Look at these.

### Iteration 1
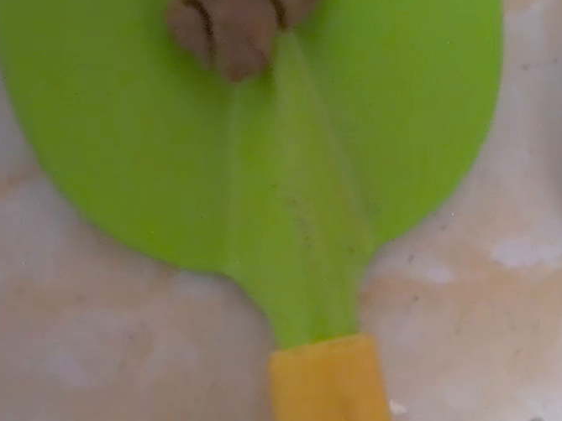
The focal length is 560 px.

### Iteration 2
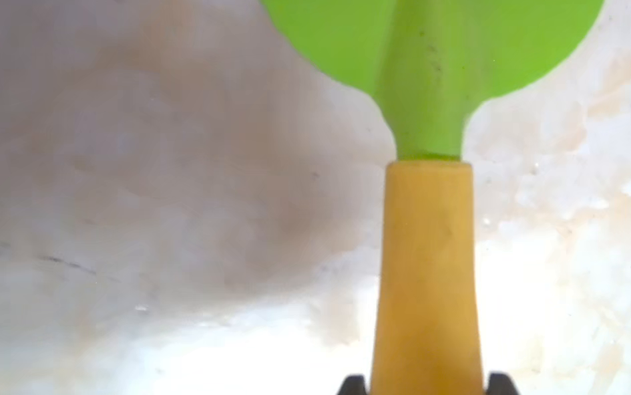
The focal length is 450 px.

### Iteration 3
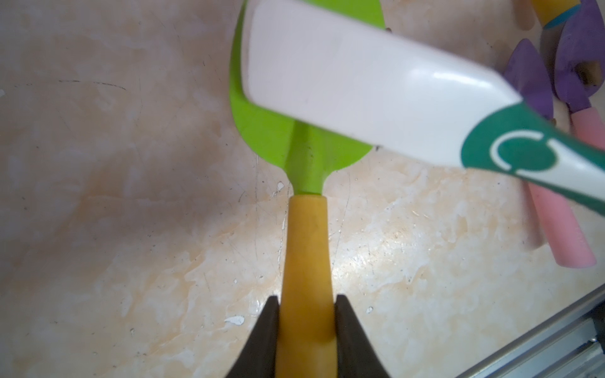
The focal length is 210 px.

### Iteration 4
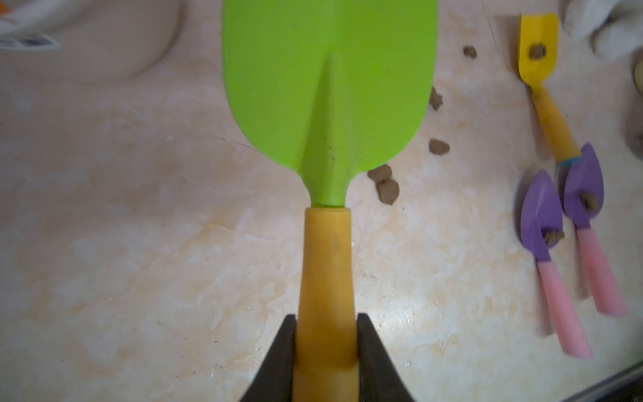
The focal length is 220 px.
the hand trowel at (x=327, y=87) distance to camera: 2.9 inches.
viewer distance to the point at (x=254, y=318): 9.3 inches.
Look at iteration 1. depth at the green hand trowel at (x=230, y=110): 3.6 inches.
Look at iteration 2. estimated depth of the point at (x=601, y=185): 6.0 inches.
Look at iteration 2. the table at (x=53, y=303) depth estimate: 6.0 inches.
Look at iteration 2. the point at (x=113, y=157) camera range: 5.7 inches.
